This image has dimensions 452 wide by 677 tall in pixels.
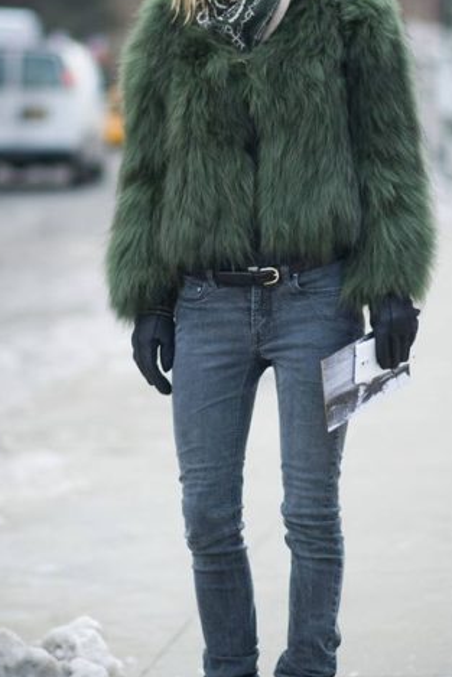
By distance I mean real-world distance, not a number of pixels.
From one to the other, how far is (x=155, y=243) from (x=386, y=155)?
20.2 inches

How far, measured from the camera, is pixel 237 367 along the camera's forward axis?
14.0 ft

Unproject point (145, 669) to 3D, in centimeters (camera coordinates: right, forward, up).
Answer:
(-22, 564, -89)

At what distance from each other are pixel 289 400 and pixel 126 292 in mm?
418

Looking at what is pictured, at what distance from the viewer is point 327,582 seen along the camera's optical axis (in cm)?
433

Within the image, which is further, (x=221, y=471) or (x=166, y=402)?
(x=166, y=402)

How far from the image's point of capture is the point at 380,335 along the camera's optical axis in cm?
424

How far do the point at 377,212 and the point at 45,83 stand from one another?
2115 centimetres

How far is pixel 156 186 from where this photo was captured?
440 cm

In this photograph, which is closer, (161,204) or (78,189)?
(161,204)

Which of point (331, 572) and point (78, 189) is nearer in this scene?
point (331, 572)

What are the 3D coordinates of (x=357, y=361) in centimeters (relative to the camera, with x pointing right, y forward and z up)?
(26, 422, -5)

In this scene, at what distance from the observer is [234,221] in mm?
4236

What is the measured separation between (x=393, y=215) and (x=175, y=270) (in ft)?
1.52

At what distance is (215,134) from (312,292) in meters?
0.38

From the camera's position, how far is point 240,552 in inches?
172

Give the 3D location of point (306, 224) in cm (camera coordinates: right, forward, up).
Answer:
(16, 421, 23)

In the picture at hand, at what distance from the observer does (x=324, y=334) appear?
4.26 m

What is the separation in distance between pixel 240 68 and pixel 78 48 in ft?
75.0

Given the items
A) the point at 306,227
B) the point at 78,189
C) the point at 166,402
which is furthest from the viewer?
the point at 78,189

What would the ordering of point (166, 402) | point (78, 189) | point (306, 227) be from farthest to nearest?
1. point (78, 189)
2. point (166, 402)
3. point (306, 227)

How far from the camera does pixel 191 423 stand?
4.28 metres

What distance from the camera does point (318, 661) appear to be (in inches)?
170
